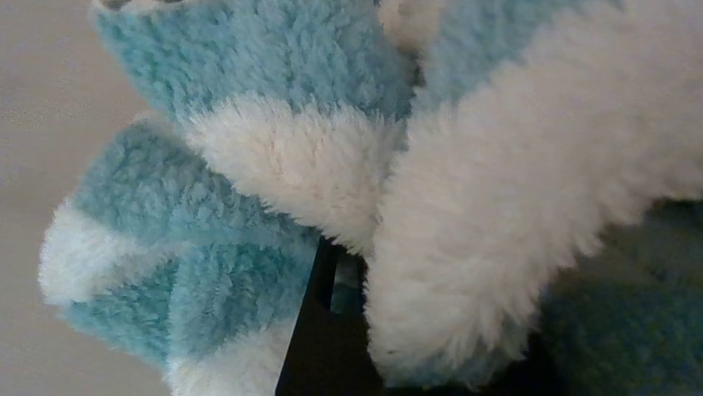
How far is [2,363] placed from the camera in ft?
0.519

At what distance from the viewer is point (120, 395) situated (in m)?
0.156

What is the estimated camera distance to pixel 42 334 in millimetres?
162

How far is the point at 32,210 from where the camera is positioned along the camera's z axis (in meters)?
0.178

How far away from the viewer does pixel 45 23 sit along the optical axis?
20.5 centimetres

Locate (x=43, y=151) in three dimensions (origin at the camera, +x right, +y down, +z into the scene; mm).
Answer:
(-129, -19, 187)

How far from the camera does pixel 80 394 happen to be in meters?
0.155

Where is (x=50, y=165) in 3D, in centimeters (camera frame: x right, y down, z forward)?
(-12.4, -1.3, 18.5)

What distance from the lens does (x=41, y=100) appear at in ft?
0.642

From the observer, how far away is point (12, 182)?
0.182 metres

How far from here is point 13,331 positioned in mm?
162

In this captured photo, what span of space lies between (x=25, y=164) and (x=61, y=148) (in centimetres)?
1.5

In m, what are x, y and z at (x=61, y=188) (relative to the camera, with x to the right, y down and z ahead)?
(-0.117, -0.004, 0.181)
